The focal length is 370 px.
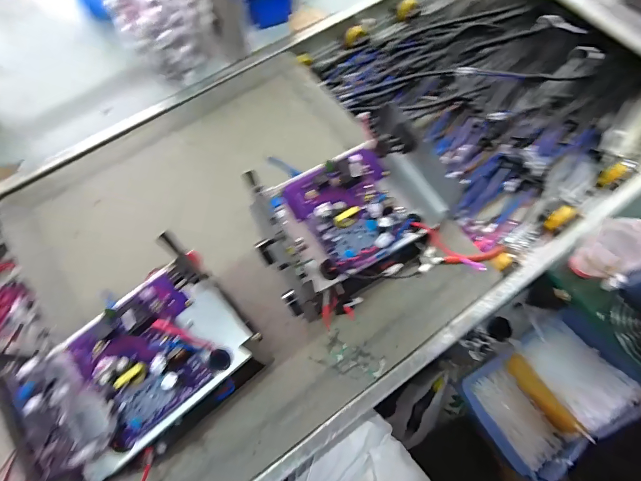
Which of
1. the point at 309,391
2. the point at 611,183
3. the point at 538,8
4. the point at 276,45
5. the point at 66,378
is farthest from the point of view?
the point at 538,8

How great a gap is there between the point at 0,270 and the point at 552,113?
105.3 cm

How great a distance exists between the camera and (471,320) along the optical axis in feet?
1.76

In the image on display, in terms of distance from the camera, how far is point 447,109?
29.26 inches

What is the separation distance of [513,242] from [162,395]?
1.893ft

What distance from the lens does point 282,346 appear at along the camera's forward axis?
0.54 m

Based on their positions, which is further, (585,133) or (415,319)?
(585,133)

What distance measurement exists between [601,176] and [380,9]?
0.57 meters

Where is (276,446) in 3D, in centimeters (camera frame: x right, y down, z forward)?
(-5.8, 27.4, 48.8)

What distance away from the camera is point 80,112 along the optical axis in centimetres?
70.2

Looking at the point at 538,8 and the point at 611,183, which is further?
the point at 538,8

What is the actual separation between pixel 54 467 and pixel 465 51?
3.152 feet

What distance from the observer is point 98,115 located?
27.82 inches

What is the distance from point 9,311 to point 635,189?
42.08 inches

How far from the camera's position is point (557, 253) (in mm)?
561

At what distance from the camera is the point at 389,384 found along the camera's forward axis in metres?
0.50

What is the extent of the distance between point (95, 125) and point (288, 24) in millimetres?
425

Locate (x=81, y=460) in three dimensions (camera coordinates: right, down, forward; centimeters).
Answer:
(-22.2, 20.5, 34.3)

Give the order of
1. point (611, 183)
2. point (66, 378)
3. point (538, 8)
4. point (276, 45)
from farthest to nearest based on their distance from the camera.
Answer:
1. point (538, 8)
2. point (276, 45)
3. point (611, 183)
4. point (66, 378)

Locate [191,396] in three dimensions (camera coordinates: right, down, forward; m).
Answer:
(-0.134, 0.162, 0.385)

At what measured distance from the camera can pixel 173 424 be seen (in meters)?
0.39

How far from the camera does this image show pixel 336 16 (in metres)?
0.81

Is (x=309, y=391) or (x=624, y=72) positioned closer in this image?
(x=309, y=391)
